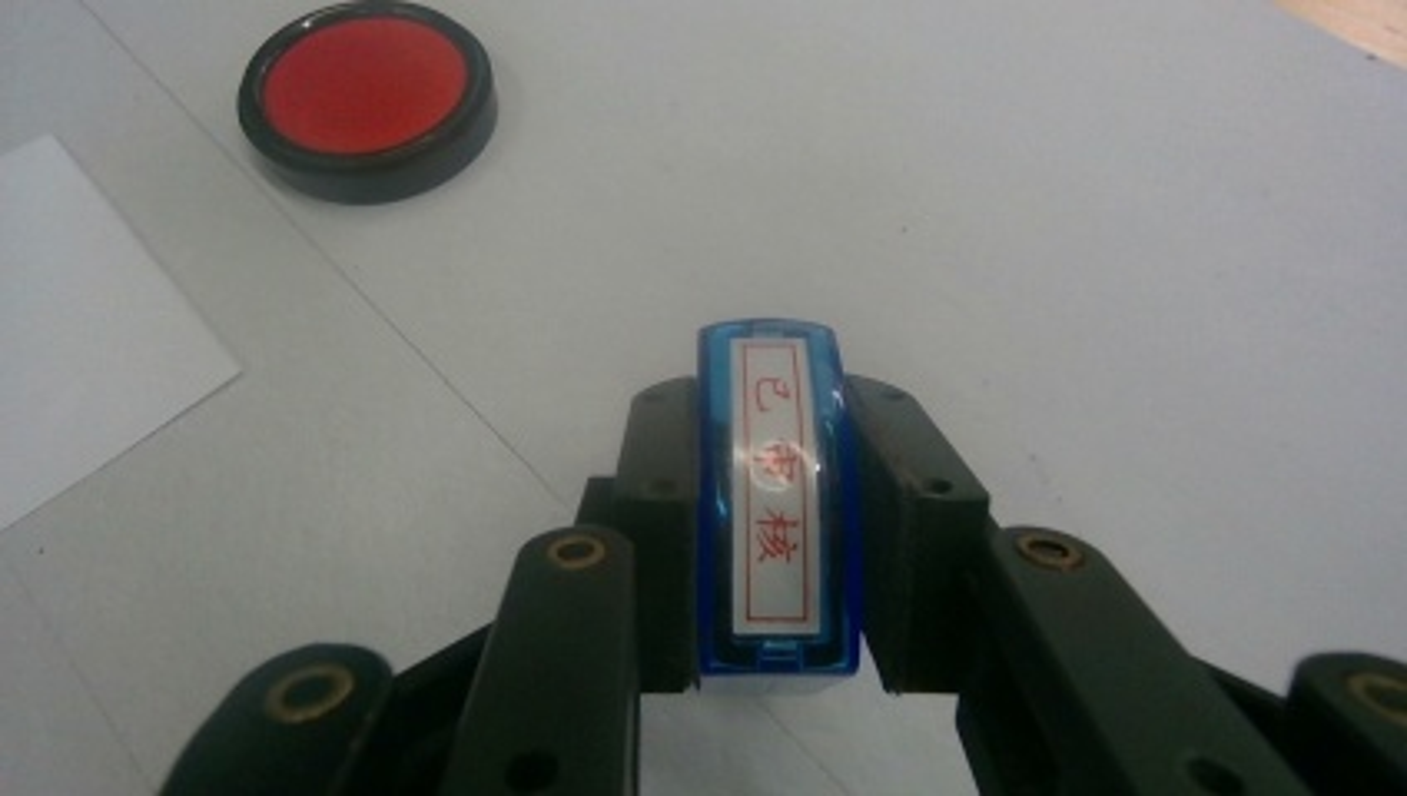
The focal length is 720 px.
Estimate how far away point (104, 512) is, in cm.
15.8
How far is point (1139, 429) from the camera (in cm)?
17.8
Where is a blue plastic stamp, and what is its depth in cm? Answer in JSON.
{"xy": [778, 529], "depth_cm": 8.9}
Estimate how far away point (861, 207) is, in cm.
20.5
